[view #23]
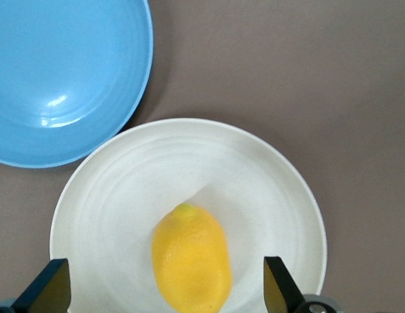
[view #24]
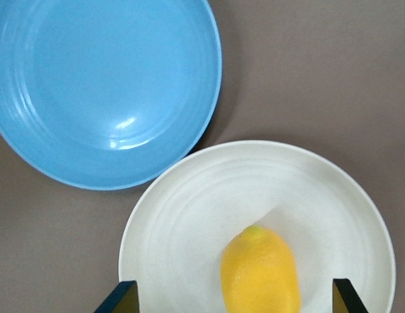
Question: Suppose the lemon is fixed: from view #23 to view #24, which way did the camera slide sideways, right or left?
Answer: left

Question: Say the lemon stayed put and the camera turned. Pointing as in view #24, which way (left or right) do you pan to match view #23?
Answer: right

